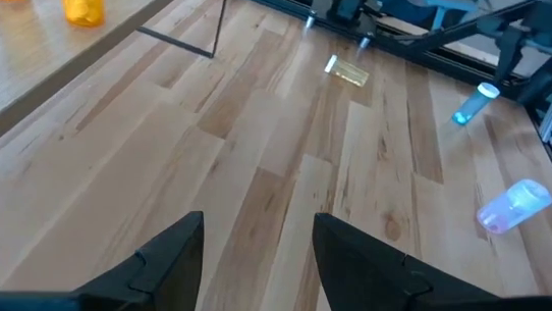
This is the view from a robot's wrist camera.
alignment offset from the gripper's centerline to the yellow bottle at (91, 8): 9.5 cm left, 7.9 cm up
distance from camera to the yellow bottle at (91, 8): 19.3 cm
